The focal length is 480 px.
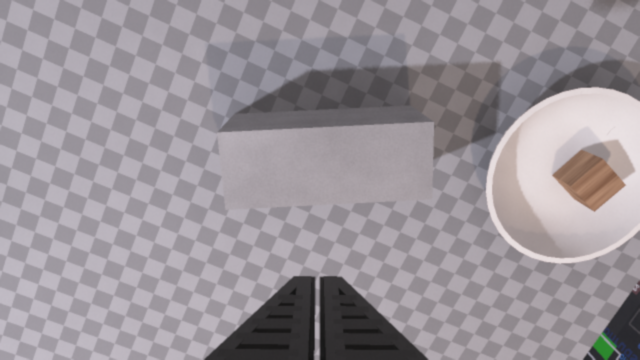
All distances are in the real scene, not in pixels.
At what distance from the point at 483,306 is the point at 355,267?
8.7 cm

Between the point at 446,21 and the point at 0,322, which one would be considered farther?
the point at 0,322

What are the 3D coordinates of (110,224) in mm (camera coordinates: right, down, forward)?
(-124, 26, 283)

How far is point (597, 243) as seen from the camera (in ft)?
0.886

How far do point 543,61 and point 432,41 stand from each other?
2.46 inches

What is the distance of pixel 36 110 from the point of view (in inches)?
10.35

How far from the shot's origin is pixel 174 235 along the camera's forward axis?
0.286 meters

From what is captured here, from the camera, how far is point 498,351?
31.6 cm

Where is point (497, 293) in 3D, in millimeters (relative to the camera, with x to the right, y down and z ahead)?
(112, 72, 303)

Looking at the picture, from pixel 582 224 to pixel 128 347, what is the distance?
28.9 centimetres

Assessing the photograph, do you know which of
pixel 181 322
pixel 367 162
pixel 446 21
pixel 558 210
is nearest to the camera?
pixel 367 162

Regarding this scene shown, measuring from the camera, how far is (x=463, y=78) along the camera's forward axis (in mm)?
263

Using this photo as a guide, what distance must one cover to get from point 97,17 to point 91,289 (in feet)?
0.527

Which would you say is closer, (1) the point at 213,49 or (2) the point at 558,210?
(1) the point at 213,49

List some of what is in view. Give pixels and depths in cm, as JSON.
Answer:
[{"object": "block", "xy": [326, 157], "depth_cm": 22.0}, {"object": "bowl", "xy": [541, 197], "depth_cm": 28.1}]

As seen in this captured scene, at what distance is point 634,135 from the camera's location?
0.849ft

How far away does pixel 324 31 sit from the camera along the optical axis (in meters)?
0.254

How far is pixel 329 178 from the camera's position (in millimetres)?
223
